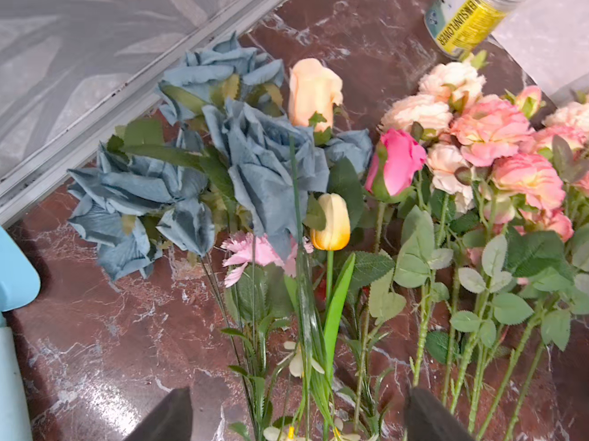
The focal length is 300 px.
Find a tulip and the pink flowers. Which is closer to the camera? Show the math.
Tulip: pixel (328, 222), depth ≈ 24.2 cm
Pink flowers: pixel (522, 250), depth ≈ 30.4 cm
Compare the depths: 24.2 < 30.4
Closer: tulip
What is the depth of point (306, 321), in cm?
20.0
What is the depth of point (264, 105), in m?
0.24
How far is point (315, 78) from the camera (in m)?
0.23
